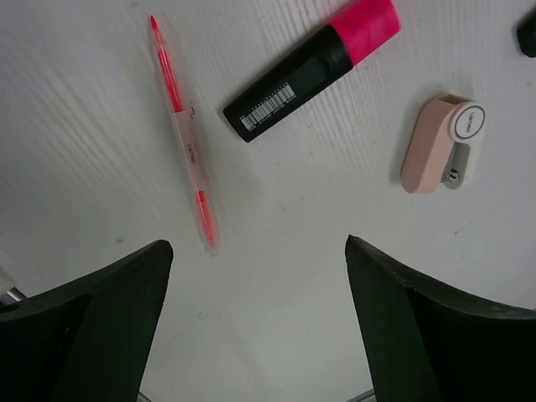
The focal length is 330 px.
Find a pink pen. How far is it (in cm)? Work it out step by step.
Pixel: (181, 119)
Endpoints: (161, 34), (212, 250)
Size in pixels = √((212 − 161)² + (250 − 34)²) = 222 px
True size ≈ 13.5 cm
Distance = focal length × true size ÷ size in pixels = 330 × 13.5 ÷ 222 = 20.1 cm
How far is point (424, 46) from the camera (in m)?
0.198
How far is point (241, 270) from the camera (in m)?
0.246
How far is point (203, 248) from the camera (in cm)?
22.9
